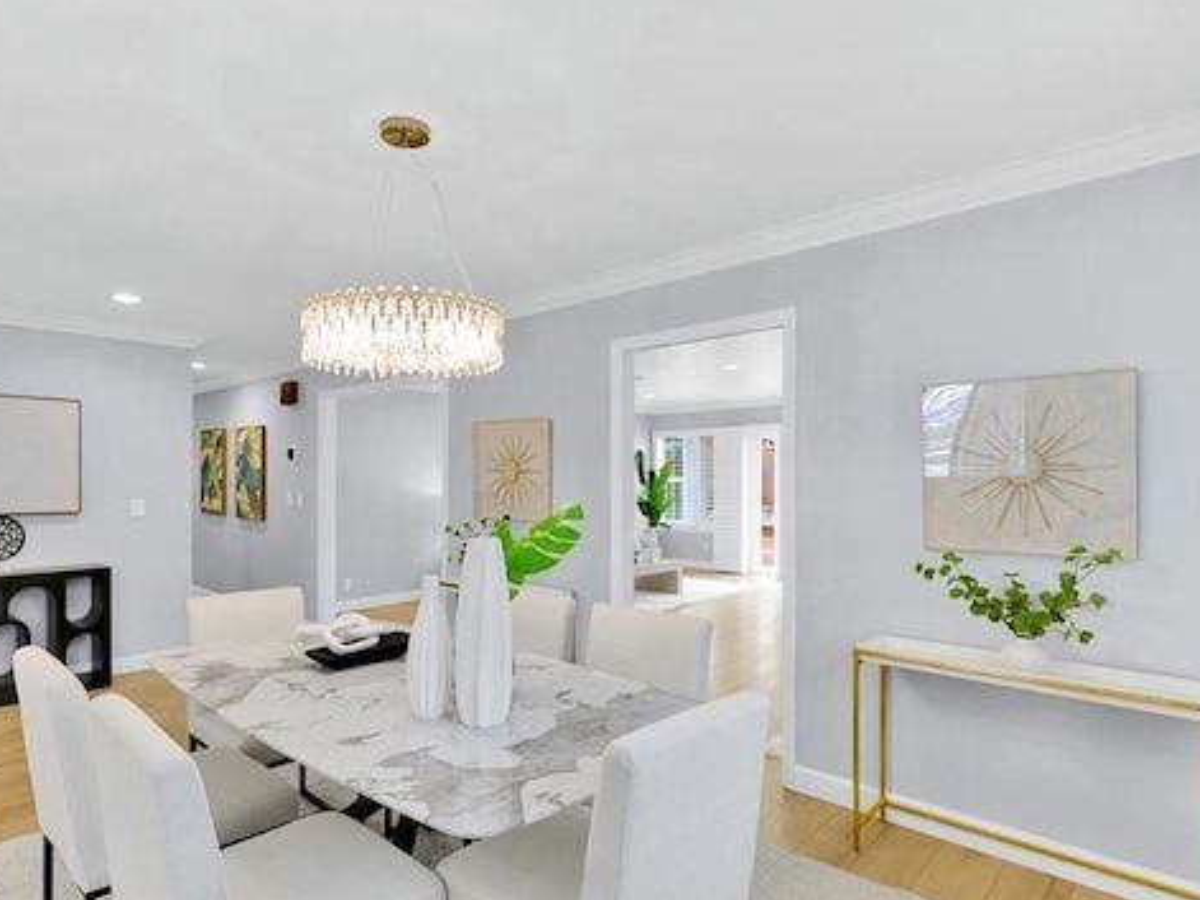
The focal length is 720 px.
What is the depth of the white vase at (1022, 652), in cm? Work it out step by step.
Edges: (1001, 652), (1050, 655)
Real size: about 15.2 cm
Size in the image = sqrt((1050 - 1001)^2 + (655 - 652)^2) = 49 px
Depth = focal length * real size / size in the image = 720 * 15.2 / 49 = 223.3 cm
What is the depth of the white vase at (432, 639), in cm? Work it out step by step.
Edges: (429, 575), (429, 720)
Real size: about 36.9 cm
Size in the image = 720 - 575 = 145 px
Depth = focal length * real size / size in the image = 720 * 36.9 / 145 = 183.2 cm
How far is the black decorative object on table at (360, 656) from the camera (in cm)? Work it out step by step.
Edges: (309, 659), (409, 636)
Real size: about 33.7 cm
Size in the image = sqrt((409 - 309)^2 + (659 - 636)^2) = 103 px
Depth = focal length * real size / size in the image = 720 * 33.7 / 103 = 235.6 cm
